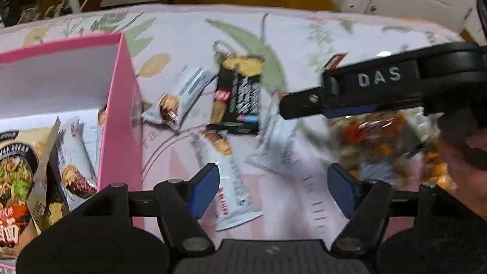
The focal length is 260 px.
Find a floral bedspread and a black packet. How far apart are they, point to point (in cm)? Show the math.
Floral bedspread: at (165, 37), depth: about 36.3 cm
Black packet: at (235, 111), depth: about 28.3 cm
Gap across the image: about 16.3 cm
Depth gap = 36.3 - 28.3 = 8.0 cm
Total distance = sqrt(gap across the image^2 + depth gap^2) = sqrt(16.3^2 + 8.0^2) = 18.2 cm
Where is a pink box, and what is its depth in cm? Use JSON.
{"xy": [66, 78], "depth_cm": 21.5}
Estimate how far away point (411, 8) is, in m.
1.299
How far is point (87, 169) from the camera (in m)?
0.203
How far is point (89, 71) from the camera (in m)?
0.220
